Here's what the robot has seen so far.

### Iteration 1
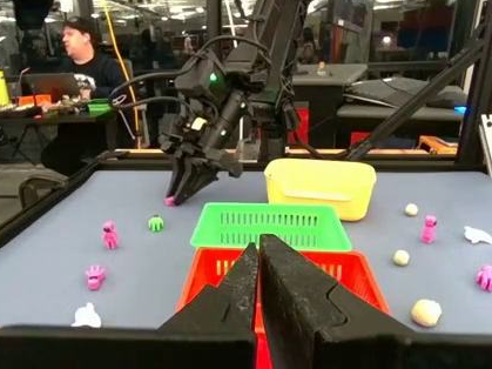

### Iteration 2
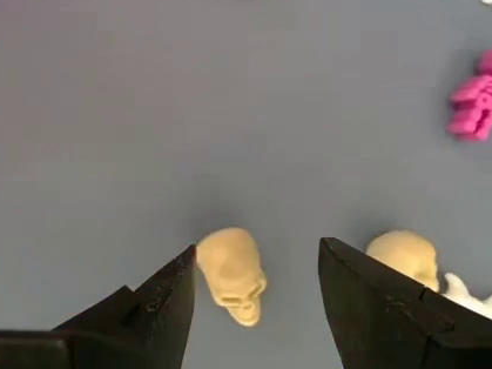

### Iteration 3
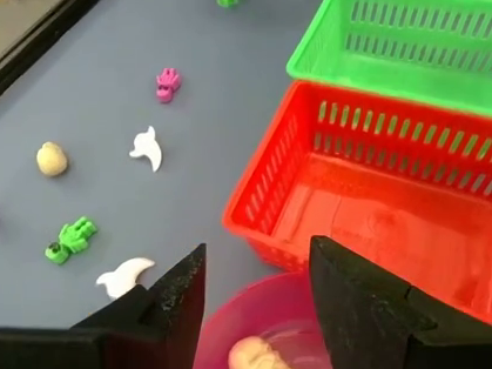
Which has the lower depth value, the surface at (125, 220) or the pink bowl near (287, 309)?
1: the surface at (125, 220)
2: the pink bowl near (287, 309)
2
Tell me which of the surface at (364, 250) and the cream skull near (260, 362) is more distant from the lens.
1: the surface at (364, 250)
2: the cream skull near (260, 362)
1
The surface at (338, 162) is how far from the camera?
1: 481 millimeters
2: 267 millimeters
2
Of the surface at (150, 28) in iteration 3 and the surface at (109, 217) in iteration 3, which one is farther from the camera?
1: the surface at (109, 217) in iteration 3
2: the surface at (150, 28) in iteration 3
2
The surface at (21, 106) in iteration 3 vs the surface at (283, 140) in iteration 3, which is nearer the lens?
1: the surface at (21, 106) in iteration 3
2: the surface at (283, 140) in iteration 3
2
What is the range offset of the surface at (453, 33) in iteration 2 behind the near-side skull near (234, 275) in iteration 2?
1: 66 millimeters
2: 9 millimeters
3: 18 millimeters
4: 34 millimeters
4
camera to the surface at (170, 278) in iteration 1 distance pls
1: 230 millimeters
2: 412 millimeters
2
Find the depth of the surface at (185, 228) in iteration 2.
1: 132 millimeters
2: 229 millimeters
1
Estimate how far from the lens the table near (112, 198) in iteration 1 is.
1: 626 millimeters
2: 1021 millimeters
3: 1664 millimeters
1
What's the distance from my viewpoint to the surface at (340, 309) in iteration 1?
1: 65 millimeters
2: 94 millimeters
1
